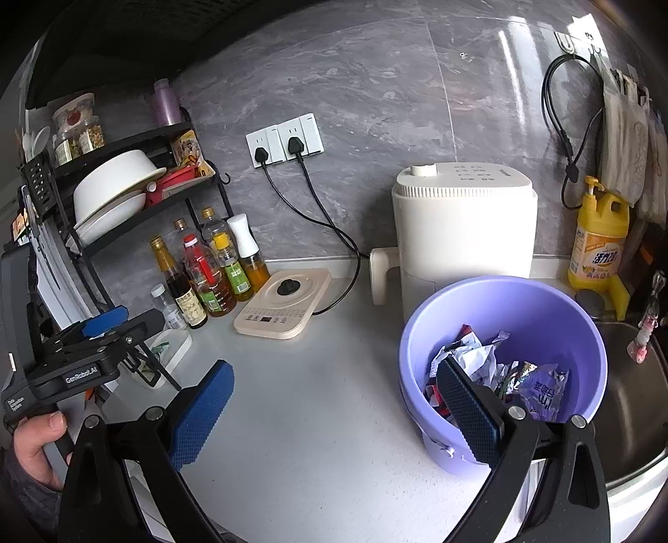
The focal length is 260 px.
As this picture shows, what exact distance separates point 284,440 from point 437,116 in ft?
1.930

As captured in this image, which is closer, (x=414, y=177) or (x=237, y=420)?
(x=414, y=177)

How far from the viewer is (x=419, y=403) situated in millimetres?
156

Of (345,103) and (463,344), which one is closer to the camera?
(463,344)

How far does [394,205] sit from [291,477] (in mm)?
379

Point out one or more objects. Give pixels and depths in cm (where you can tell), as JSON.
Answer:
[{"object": "air fryer", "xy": [464, 234], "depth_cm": 26.1}, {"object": "dish rack", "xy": [132, 218], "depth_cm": 35.5}, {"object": "sink", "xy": [635, 401]}]

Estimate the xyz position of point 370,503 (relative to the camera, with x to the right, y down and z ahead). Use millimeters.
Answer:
(42, 249, 213)

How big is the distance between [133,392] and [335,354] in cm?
48.6

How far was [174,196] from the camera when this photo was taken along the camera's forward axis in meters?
0.443

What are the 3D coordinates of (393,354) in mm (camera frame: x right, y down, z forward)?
(96, 111, 400)

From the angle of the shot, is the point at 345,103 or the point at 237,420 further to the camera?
the point at 345,103

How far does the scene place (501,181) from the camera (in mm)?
243

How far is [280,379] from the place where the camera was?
0.408 m

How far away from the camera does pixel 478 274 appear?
27.9 cm

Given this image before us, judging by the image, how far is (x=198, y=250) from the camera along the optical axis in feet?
1.780

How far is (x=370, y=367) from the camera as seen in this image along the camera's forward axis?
390mm

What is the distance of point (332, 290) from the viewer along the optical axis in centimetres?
59.8

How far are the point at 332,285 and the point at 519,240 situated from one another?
43.6cm
